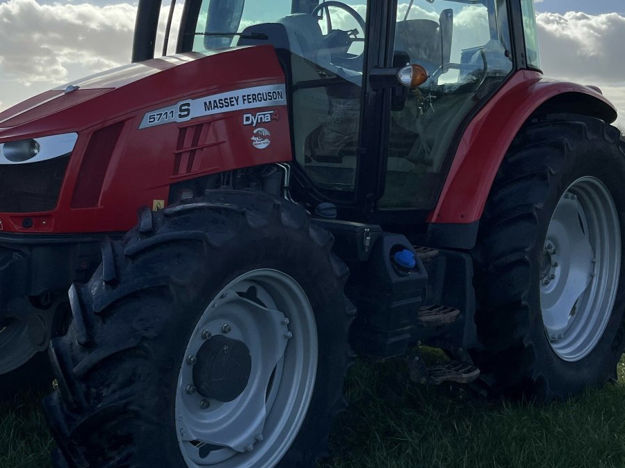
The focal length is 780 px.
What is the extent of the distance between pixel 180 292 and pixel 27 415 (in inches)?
58.8

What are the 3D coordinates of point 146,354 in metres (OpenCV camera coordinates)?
(-0.48, 0.35, 2.21)

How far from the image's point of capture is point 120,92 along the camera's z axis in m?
2.64

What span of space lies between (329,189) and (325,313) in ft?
2.45

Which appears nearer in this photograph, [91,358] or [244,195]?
[91,358]

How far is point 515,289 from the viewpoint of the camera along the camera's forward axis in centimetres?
346

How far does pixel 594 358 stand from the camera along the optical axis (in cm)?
421

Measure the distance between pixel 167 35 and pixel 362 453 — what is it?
2.11 metres

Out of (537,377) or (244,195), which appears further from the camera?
(537,377)

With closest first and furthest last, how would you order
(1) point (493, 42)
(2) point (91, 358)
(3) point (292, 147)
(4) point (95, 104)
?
(2) point (91, 358) < (4) point (95, 104) < (3) point (292, 147) < (1) point (493, 42)

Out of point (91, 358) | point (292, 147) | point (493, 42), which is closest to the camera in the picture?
point (91, 358)

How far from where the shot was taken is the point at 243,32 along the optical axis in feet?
11.0

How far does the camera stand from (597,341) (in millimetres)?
4291

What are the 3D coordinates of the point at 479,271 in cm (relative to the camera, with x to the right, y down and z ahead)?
(73, 16, 356)

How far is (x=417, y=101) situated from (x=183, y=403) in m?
1.74

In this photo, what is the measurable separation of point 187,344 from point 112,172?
0.68 m

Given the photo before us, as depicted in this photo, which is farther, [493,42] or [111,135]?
[493,42]

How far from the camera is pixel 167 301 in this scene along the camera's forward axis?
2.25 meters

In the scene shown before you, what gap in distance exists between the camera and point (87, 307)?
2245 mm

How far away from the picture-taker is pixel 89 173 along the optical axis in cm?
258

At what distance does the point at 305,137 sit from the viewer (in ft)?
10.7

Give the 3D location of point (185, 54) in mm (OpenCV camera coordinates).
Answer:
(-521, -740, 3133)

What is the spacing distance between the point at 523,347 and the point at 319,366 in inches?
45.1
